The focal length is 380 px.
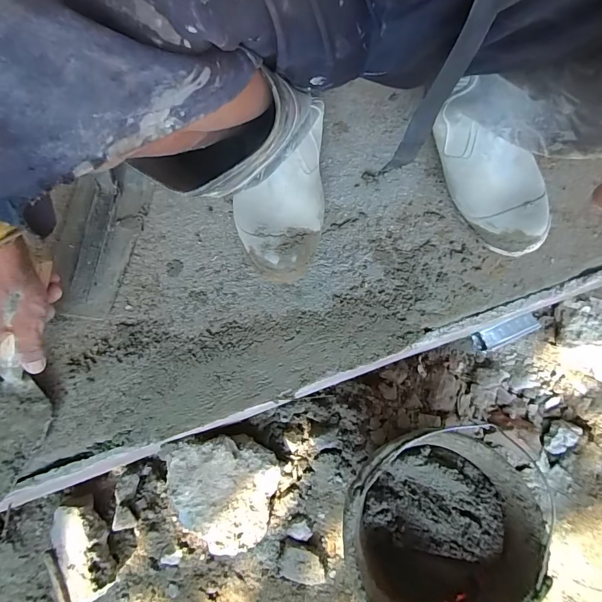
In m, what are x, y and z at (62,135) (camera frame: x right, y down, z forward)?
(-0.085, -0.059, 0.135)

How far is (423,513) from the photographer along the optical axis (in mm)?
538

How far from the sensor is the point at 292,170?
43.6 centimetres

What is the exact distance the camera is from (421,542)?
53.3cm

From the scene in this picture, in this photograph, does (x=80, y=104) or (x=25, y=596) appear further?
(x=25, y=596)

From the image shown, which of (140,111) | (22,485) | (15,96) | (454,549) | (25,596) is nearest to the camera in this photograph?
(15,96)

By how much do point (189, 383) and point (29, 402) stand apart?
0.176m

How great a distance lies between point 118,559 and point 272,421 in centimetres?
33.3

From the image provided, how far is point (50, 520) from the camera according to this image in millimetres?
641

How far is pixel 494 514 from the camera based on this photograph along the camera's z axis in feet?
1.637

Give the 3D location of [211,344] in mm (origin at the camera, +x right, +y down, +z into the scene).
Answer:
(-107, 53, 455)

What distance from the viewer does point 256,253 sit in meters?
0.441

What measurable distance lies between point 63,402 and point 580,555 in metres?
0.768

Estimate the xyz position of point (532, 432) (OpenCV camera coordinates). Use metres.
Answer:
(0.375, 0.214, 0.613)

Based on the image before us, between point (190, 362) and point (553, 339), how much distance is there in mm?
605

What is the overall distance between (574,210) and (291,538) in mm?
623

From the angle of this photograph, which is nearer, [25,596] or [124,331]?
[124,331]

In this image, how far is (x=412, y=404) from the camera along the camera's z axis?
0.632 metres

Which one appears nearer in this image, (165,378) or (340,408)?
(165,378)

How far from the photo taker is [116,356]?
0.454m

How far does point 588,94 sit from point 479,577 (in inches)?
22.09

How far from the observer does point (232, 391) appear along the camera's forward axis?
444mm

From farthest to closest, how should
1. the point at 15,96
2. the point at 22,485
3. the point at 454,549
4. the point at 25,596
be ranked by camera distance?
the point at 25,596 > the point at 454,549 > the point at 22,485 > the point at 15,96
